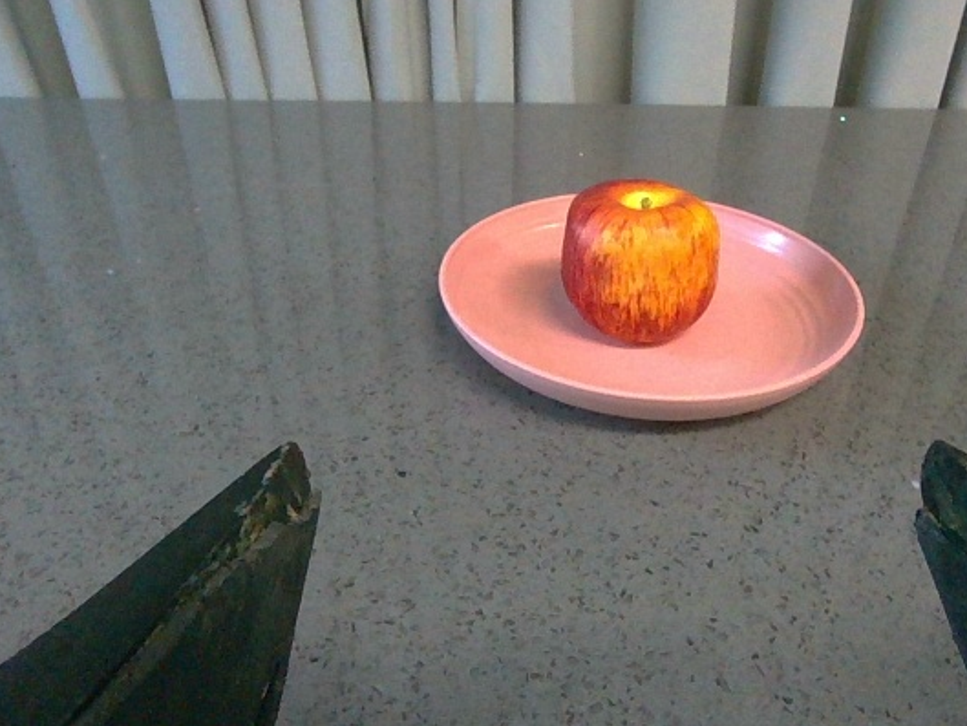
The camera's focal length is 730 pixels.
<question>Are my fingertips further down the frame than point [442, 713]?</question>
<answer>No.</answer>
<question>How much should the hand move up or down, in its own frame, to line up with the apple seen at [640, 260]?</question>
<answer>For the arm to point straight at the apple seen at [640, 260], its up/down shift in the end effector's frame is 6.5 cm down.</answer>
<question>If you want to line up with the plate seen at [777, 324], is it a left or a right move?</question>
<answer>From what I can see, right.</answer>
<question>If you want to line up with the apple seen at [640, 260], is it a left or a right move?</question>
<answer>From what I can see, right.</answer>
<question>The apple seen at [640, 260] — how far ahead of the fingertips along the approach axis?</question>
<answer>Close to 18.8 cm.</answer>
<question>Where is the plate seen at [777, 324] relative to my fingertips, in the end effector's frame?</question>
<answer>Go 10.6 cm to the right, 11.5 cm down and 21.8 cm forward.</answer>
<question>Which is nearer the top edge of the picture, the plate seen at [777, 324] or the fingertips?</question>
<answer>The plate seen at [777, 324] is nearer the top of the picture than the fingertips.</answer>
